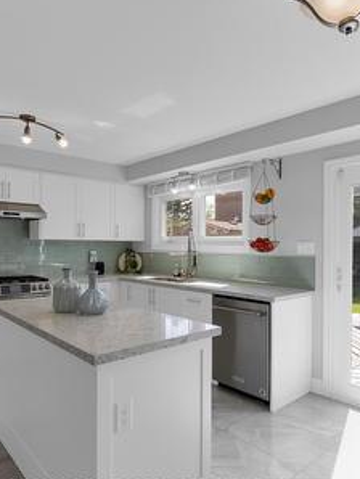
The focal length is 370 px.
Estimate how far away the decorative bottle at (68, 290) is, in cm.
215.2
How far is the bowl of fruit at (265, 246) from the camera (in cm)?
361.9
